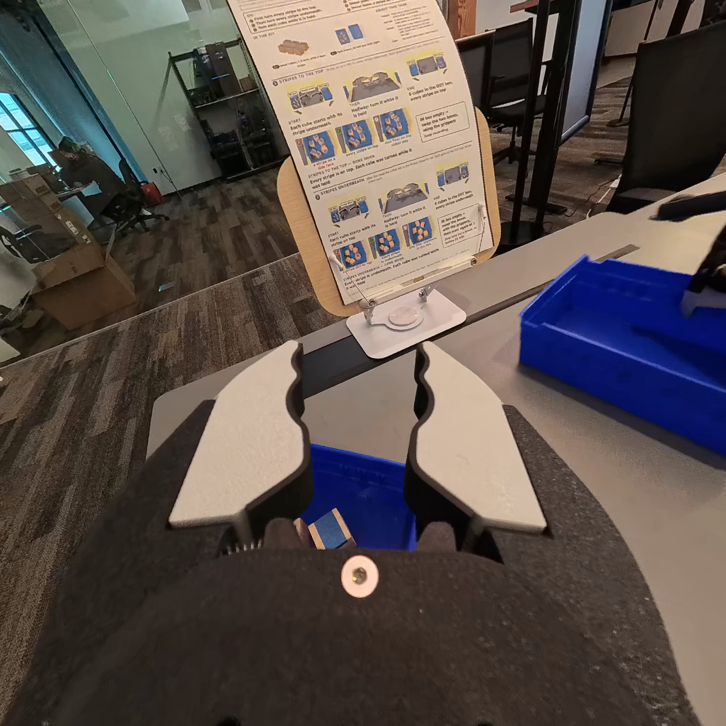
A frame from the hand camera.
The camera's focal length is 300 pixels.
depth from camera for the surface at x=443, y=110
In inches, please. I'd say 17.5 inches.
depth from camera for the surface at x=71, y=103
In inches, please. I'd say 187.5 inches.
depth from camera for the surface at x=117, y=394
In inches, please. I'd say 74.0 inches.
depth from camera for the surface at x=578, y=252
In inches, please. I'd say 28.2 inches.
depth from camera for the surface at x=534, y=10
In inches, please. I'd say 74.3 inches.
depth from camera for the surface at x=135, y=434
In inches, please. I'd say 63.0 inches.
